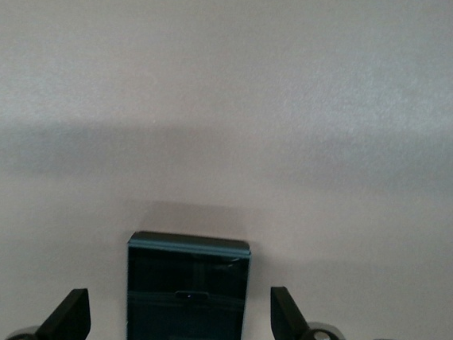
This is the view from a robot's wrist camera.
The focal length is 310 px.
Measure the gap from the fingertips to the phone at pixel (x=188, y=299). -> 1.7 cm.
